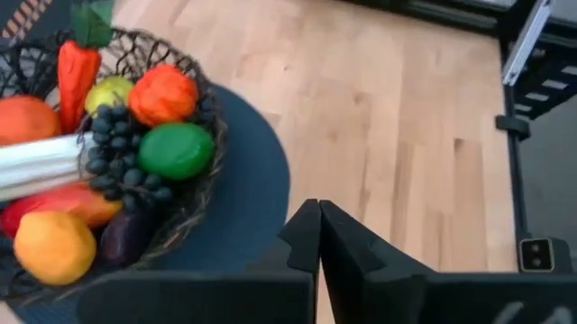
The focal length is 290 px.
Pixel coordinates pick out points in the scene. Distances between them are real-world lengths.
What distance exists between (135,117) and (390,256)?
13.73 inches

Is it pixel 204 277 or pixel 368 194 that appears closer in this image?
pixel 204 277

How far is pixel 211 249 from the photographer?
1.218 feet

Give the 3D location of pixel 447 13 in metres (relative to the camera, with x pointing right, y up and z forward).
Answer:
(0.304, 0.293, 0.561)

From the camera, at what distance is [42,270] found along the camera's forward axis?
26.4 cm

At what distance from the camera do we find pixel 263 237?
0.38m

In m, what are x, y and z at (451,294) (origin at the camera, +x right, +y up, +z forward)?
(0.019, -0.016, 0.035)

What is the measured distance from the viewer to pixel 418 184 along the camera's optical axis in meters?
0.43

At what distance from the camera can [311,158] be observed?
1.425ft

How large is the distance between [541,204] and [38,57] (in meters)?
0.73

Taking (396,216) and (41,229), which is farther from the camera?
(396,216)

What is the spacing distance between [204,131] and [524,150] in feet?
1.68

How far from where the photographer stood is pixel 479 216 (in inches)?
16.69

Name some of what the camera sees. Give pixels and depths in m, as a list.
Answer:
- carrot (77, 67): 0.342 m

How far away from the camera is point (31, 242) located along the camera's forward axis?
257 millimetres

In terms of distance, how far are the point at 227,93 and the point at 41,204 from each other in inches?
10.79

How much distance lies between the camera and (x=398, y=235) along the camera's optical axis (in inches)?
15.83

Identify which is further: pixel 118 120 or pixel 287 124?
pixel 287 124
